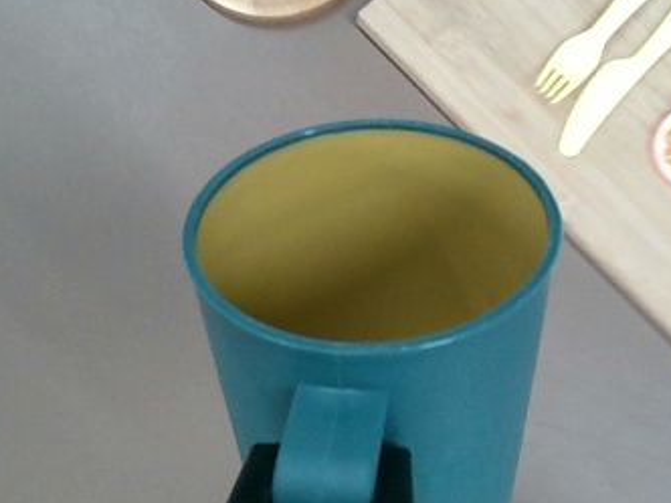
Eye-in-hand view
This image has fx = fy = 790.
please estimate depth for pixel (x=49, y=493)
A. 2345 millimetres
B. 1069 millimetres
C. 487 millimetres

C

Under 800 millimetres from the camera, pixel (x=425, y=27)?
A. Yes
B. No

A

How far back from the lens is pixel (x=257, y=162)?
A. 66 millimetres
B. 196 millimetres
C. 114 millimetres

B

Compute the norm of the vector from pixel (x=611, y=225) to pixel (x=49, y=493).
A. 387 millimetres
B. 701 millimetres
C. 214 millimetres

A

